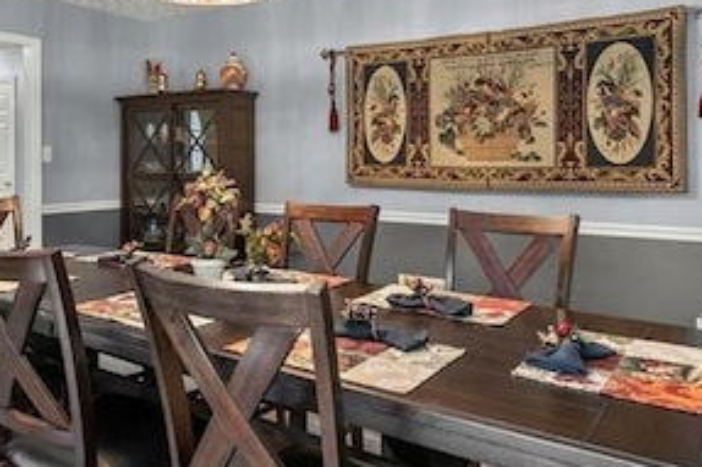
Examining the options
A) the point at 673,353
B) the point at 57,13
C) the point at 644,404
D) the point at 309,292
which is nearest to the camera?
the point at 309,292

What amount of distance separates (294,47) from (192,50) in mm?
990

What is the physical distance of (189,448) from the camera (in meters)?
1.45

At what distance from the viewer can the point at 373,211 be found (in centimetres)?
286

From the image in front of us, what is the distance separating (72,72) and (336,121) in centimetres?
208

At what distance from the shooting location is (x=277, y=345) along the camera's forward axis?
1.23 m

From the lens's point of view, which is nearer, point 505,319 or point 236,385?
point 236,385

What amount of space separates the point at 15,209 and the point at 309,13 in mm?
2472

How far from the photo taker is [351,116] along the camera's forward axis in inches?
176

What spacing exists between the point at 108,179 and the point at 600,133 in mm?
3611

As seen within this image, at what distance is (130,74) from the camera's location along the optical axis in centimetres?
526

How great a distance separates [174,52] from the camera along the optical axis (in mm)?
5262

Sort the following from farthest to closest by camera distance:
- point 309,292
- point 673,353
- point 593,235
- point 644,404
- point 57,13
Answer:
1. point 57,13
2. point 593,235
3. point 673,353
4. point 644,404
5. point 309,292

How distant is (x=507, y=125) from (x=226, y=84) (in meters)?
2.00

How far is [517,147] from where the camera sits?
13.1ft

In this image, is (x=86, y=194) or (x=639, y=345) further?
(x=86, y=194)

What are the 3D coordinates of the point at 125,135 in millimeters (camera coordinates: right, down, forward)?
(-1783, -776, 5091)

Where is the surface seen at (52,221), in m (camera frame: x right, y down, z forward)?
(-2.26, -0.10, 4.87)

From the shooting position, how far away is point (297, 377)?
58.2 inches

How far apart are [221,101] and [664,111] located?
2734mm

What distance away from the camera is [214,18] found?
16.3 feet

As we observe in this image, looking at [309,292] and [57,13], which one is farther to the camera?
[57,13]

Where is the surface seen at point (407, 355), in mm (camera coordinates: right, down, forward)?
(123, 287, 1702)
